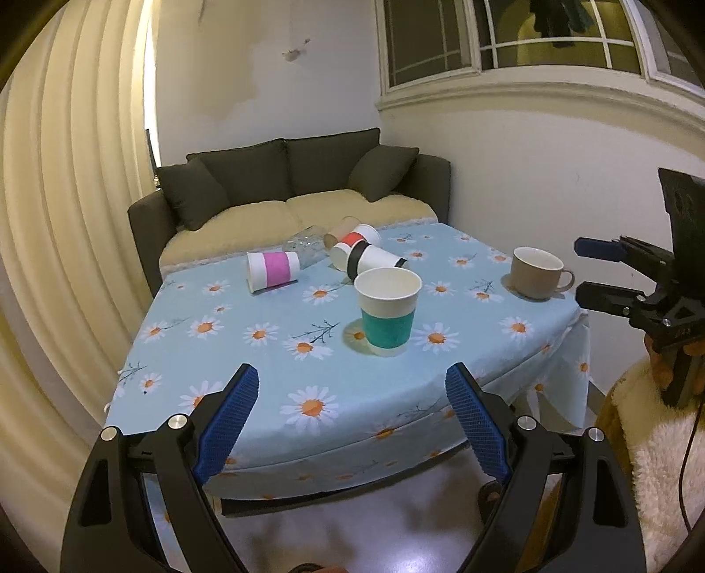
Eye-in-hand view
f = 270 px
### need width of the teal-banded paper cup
0.060 metres.

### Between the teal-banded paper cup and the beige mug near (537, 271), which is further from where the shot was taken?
The beige mug.

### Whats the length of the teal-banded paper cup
0.104 metres.

